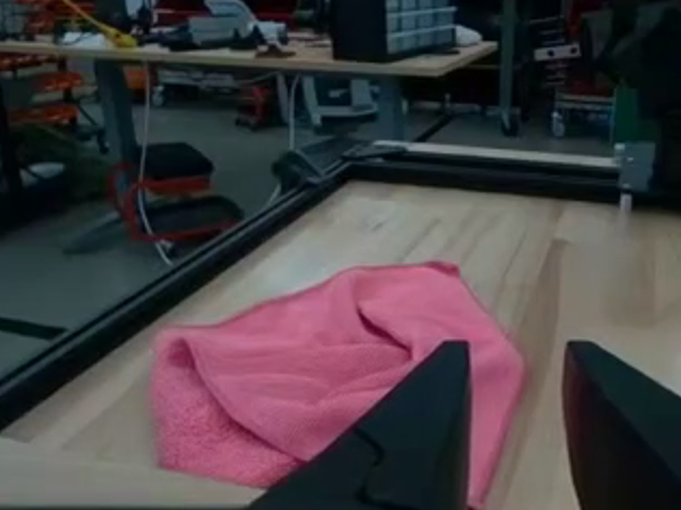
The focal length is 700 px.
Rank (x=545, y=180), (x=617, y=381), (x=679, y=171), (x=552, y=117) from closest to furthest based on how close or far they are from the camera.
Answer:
(x=617, y=381)
(x=679, y=171)
(x=545, y=180)
(x=552, y=117)

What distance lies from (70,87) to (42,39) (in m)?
0.951

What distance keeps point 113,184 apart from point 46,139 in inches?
31.59

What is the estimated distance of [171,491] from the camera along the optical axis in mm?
290

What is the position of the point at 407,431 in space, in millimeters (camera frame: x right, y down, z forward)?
(7, 19, 74)

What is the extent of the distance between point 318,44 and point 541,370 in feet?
7.102

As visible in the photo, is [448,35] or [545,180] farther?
[448,35]

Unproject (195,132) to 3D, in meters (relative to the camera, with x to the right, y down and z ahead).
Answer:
(-0.887, -0.771, 4.648)

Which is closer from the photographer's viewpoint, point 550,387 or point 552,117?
point 550,387

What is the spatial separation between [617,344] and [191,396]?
27.1 cm

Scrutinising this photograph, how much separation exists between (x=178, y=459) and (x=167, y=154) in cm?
275.3

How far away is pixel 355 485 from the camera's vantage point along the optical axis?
64 mm

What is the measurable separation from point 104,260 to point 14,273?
32.2cm

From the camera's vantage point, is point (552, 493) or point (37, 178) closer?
point (552, 493)

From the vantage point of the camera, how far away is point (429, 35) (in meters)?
2.230

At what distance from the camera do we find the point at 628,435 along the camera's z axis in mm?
76

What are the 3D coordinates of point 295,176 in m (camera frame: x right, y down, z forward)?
(-0.047, -0.087, 0.796)

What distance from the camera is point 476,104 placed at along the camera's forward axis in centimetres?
421.8

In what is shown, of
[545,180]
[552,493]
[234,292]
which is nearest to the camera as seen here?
[552,493]

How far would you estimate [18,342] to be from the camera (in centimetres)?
243.3

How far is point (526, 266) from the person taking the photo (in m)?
0.575

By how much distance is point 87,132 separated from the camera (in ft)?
13.605

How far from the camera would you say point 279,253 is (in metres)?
0.625
